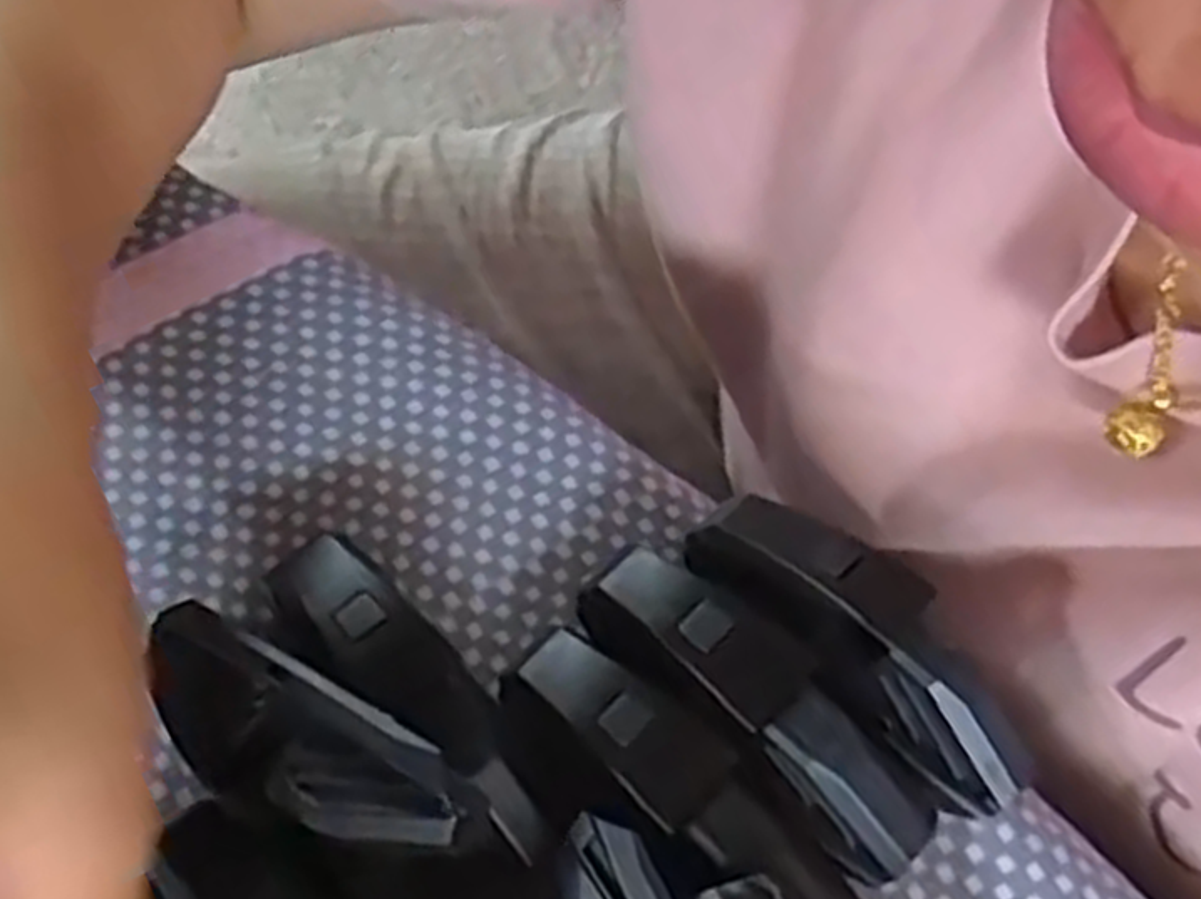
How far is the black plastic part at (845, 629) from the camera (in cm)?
23.6
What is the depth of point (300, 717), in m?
0.204
